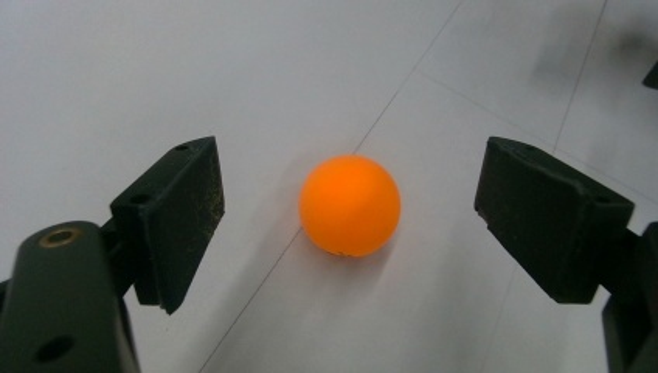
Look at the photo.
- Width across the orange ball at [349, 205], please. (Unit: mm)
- ~37 millimeters
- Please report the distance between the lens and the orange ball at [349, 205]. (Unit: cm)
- ~11.8 centimeters
